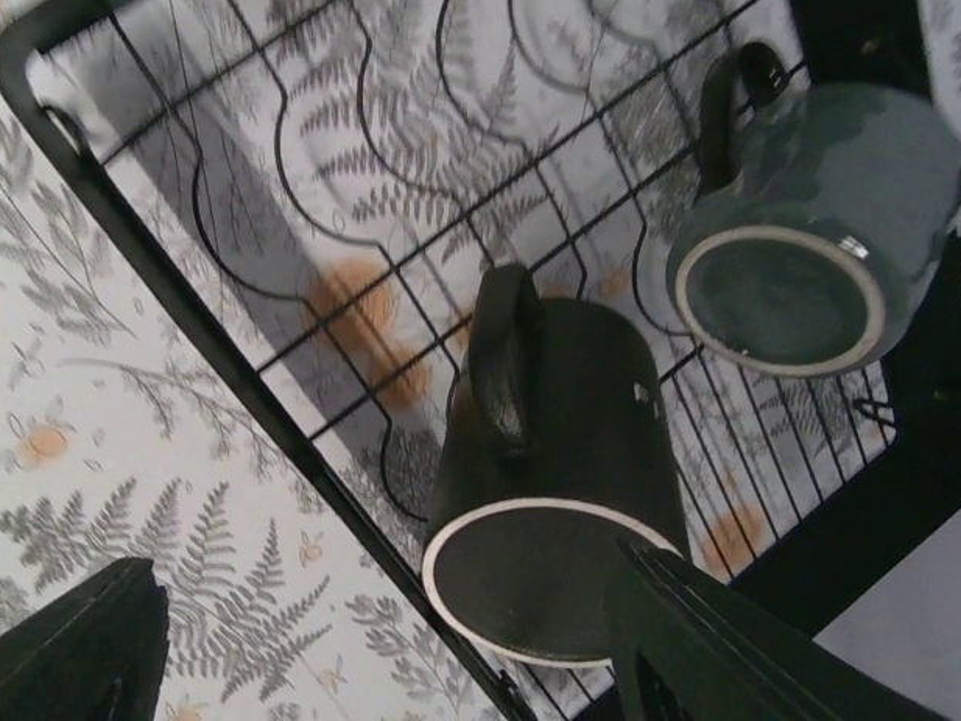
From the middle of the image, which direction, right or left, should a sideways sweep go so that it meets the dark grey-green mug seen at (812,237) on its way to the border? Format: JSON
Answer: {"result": "right"}
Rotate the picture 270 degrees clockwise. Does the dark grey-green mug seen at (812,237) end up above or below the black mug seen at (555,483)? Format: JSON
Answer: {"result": "above"}
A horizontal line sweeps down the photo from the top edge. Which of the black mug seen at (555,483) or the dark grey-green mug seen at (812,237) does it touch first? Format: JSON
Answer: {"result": "the dark grey-green mug"}
